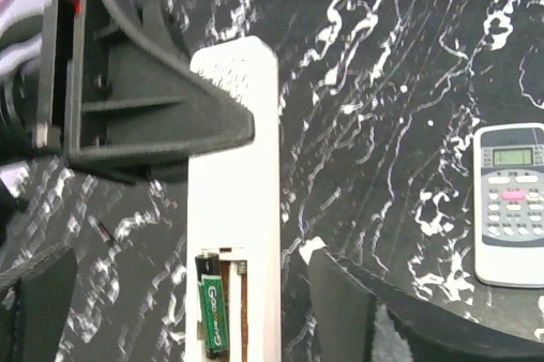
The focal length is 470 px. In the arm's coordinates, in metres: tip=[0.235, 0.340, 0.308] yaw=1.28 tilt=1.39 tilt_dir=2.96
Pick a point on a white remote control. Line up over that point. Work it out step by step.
White remote control: at (517, 237)
Where the gripper would land: (246, 290)
Gap right in the picture ≈ 0.118 m
Gap up in the picture ≈ 0.083 m
Picture right, in the arm's axes = (cos(yaw), sin(yaw)) = (cos(1.28), sin(1.28)) = (0.287, 0.958)
Picture up, in the arm's axes = (-sin(yaw), cos(yaw)) = (-0.958, 0.287)
Move = gap right * picture right + gap up * picture up = 0.118 * (0.287, 0.958) + 0.083 * (-0.958, 0.287) = (-0.046, 0.137) m
New position = tip + move = (0.235, 0.340) + (-0.046, 0.137) = (0.189, 0.477) m
Length of the move = sqrt((-0.046)^2 + 0.137^2) = 0.145 m
Lined up to begin with (within 0.02 m)? 0.145 >= 0.02, so no
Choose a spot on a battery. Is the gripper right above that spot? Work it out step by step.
Battery: at (211, 290)
Where the gripper would land: (246, 290)
Gap right in the picture ≈ -0.014 m
Gap up in the picture ≈ 0.000 m
Picture right, in the arm's axes = (cos(yaw), sin(yaw)) = (cos(1.28), sin(1.28)) = (0.287, 0.958)
Picture up, in the arm's axes = (-sin(yaw), cos(yaw)) = (-0.958, 0.287)
Move = gap right * picture right + gap up * picture up = -0.014 * (0.287, 0.958) + 0.000 * (-0.958, 0.287) = (-0.004, -0.013) m
New position = tip + move = (0.235, 0.340) + (-0.004, -0.013) = (0.231, 0.327) m
Length of the move = sqrt((-0.004)^2 + (-0.013)^2) = 0.014 m
Lined up (within 0.02 m)? 0.014 < 0.02, so yes
